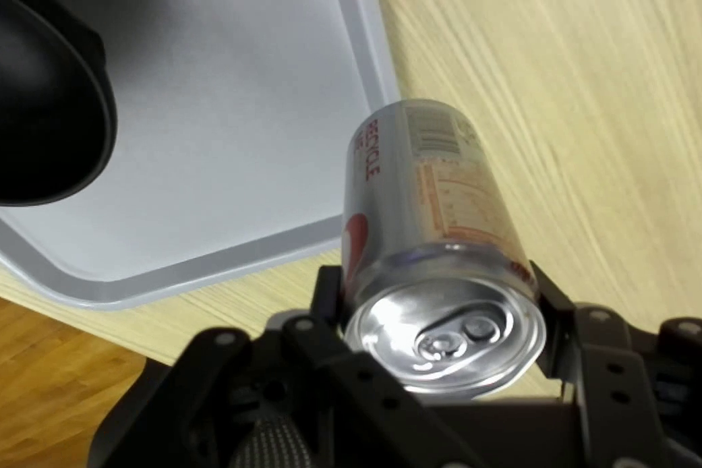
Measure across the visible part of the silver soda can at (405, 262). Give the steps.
True size: about 5.3 cm
Edges: (344, 287), (510, 220)
Apparent size = sqrt((510 - 344)^2 + (287 - 220)^2) = 179 px
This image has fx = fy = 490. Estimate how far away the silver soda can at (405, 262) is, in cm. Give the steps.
Distance from the camera = focal length * true size / apparent size = 490 * 5.3 / 179 = 14.5 cm
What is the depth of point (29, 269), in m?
0.366
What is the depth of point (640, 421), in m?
0.079
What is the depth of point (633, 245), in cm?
44.4
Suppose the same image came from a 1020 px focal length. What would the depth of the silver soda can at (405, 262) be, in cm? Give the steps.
Distance from the camera = focal length * true size / apparent size = 1020 * 5.3 / 179 = 30.2 cm
